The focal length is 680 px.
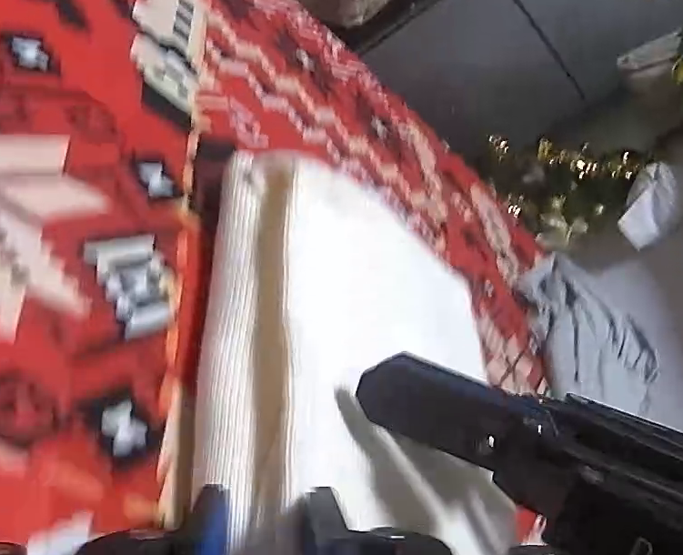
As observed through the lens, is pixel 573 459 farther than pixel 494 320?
No

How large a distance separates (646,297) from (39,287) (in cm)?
146.0

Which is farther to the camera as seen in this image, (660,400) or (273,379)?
(660,400)

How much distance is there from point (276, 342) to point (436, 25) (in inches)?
59.75

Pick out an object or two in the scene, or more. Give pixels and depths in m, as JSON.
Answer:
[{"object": "white ribbed folded garment", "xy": [331, 296], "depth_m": 0.216}]

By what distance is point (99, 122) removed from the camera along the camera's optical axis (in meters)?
0.23

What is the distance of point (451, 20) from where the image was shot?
5.054 feet

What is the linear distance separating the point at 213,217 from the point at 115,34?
0.10 m

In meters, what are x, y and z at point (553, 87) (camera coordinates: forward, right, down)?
(1.673, 0.560, -0.503)

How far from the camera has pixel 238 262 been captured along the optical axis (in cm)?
22.2

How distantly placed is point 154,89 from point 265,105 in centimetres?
9.2

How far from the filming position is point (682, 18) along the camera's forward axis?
1497mm

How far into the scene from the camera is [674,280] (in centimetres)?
138.0

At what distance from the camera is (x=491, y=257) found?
560 mm

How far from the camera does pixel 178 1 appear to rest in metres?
0.34

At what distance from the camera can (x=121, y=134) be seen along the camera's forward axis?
24.3 cm

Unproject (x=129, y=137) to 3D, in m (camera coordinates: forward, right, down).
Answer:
(0.245, -0.079, -0.054)

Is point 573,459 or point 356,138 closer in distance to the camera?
point 573,459
